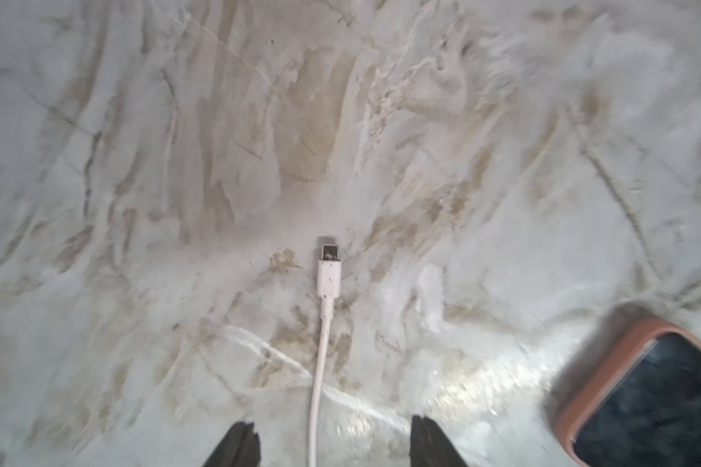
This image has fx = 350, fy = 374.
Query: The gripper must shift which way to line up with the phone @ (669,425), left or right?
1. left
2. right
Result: 2
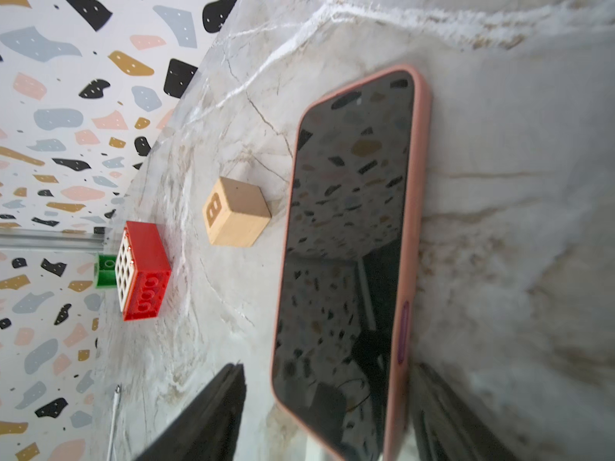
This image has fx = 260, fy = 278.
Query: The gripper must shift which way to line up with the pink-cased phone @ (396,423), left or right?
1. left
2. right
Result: 2
